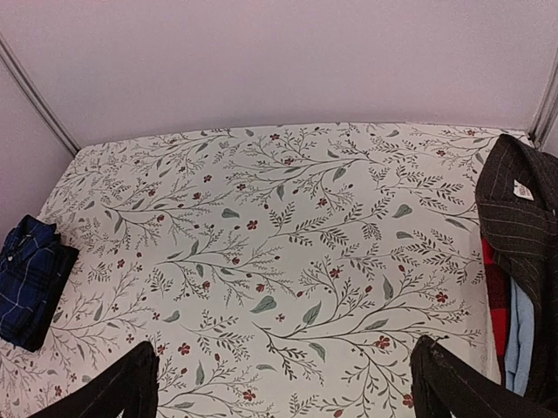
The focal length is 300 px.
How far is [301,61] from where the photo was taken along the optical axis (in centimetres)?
46.4

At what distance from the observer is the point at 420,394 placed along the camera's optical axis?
81 mm

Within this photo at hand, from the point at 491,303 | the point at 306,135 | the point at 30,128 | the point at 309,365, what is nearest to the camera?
the point at 491,303

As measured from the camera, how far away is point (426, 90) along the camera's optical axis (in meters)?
0.452

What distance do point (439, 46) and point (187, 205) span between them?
19.58 inches

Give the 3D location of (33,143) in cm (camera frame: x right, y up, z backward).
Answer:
(-68.4, 17.8, -61.2)

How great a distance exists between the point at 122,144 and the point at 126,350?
1.684 feet

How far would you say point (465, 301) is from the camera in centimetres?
29.8

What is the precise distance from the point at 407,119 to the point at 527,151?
304 mm

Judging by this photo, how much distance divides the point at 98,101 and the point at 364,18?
61.4 centimetres

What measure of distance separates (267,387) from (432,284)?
0.231 metres

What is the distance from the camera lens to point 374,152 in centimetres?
47.0

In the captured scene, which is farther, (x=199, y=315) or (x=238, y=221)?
(x=238, y=221)

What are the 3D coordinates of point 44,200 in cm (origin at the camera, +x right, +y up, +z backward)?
(-66.9, 1.9, -66.0)

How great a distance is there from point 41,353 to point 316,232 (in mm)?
521

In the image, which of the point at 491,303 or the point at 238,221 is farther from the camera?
the point at 238,221

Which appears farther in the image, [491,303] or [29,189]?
[29,189]

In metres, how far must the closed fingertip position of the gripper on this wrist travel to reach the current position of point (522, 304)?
0.197

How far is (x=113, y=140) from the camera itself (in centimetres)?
70.6

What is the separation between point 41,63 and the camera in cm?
50.7

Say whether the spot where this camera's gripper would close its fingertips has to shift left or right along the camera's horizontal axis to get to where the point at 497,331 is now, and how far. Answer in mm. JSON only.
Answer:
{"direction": "right", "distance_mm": 167}

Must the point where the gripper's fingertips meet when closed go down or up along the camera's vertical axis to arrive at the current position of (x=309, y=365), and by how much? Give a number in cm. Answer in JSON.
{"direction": "down", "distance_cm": 12.5}

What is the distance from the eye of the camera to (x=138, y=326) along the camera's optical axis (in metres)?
0.368

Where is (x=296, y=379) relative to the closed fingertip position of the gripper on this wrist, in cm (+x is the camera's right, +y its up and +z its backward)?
(1.6, -13.9, -20.0)

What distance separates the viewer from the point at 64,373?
0.333 meters

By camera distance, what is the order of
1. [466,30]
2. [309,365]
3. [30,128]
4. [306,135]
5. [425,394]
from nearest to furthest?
[425,394] < [309,365] < [466,30] < [306,135] < [30,128]

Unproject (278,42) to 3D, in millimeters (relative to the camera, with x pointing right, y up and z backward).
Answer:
(-3, 274, -442)
